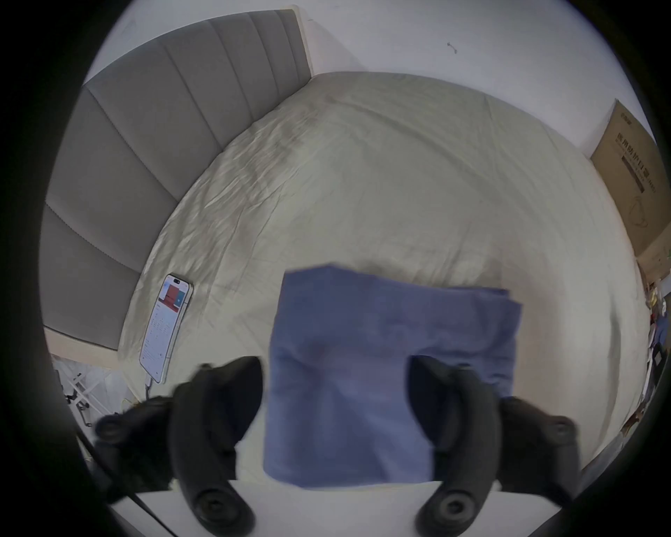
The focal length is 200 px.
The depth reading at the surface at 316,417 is 15.1cm.
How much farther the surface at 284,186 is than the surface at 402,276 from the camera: 7.4cm.
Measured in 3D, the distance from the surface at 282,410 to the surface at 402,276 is 17.9cm.
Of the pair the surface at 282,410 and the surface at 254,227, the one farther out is the surface at 254,227.
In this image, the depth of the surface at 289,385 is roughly 16.1cm.
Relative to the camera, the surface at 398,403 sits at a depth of 14.7cm.
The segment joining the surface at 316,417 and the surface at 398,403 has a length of 7.7cm.
